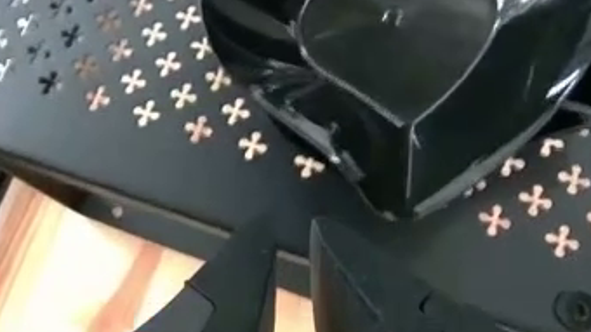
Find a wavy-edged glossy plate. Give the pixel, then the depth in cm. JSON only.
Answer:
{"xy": [419, 21], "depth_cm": 13.4}

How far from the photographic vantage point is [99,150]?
158mm

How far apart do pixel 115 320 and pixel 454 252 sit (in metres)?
0.20

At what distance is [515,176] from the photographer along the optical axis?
0.475 ft

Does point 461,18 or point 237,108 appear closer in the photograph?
point 461,18

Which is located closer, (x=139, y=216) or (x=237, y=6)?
(x=237, y=6)

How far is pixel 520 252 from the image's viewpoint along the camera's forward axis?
14.0 centimetres

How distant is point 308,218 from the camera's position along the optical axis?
0.15 m

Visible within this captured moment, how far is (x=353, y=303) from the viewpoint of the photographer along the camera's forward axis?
0.08m

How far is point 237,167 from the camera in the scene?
6.08 inches

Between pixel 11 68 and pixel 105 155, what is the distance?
4.4 cm

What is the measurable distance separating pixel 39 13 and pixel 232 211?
90mm

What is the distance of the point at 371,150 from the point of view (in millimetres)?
130

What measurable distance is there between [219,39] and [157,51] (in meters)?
0.04

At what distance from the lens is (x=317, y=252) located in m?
0.10

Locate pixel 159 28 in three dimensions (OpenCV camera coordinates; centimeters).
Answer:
(-4.2, -4.2, 16.7)

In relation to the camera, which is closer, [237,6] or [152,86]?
[237,6]

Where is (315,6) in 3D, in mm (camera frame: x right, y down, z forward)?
(5, -39, 138)
